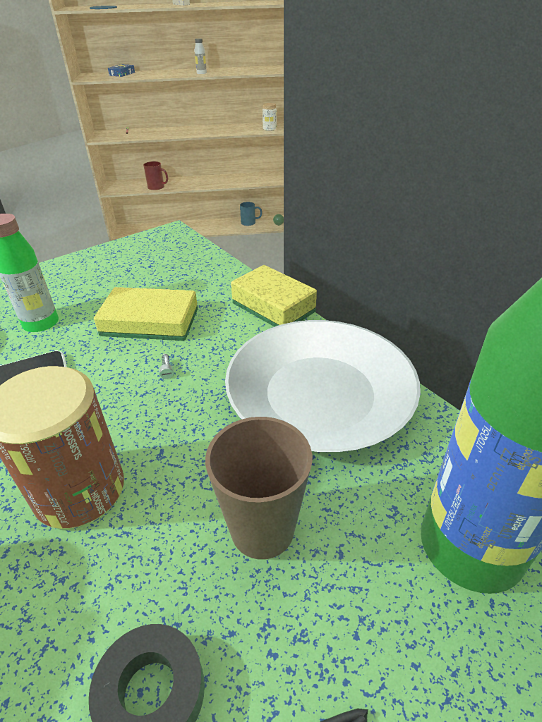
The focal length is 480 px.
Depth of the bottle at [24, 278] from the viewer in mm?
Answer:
532
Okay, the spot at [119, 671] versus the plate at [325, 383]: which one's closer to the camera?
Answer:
spot at [119, 671]
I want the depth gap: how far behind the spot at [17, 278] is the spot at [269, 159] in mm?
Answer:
1870
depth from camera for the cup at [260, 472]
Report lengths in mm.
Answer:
370
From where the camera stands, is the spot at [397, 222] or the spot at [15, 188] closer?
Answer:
spot at [397, 222]
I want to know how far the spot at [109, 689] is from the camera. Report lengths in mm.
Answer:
279
